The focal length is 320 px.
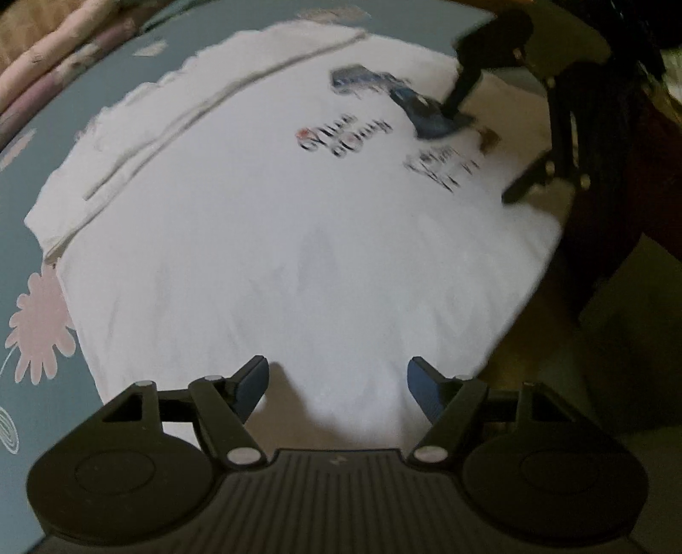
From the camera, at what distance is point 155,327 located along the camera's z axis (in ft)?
0.634

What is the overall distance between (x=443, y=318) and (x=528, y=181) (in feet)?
0.392

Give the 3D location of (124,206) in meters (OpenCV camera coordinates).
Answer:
(-0.192, -0.079, 0.245)

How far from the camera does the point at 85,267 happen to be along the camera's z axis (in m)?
0.222

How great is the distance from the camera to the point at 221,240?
0.710 ft

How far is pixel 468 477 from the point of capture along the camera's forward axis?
50mm

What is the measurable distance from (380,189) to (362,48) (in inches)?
10.50

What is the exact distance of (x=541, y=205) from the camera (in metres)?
0.209

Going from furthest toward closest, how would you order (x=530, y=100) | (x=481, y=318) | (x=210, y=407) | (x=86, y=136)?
(x=86, y=136), (x=530, y=100), (x=481, y=318), (x=210, y=407)

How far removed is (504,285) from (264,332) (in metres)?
0.153

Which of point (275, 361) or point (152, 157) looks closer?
point (275, 361)

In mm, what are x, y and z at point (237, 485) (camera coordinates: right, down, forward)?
(-18, 36, 50)

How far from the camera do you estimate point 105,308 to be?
20.3cm

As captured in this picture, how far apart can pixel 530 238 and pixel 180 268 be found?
25.2 centimetres

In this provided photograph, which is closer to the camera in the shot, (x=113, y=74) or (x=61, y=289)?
(x=61, y=289)

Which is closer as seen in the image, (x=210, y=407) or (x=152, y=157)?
(x=210, y=407)

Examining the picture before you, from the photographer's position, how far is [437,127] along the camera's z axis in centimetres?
25.1

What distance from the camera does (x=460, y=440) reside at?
64 mm

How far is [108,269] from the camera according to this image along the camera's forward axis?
217 millimetres

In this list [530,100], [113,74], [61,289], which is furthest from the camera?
[113,74]

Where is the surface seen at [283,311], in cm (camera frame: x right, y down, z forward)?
(-2.9, 1.1, 19.1)

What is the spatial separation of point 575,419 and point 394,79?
1.145ft

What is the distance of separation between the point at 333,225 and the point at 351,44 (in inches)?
12.32
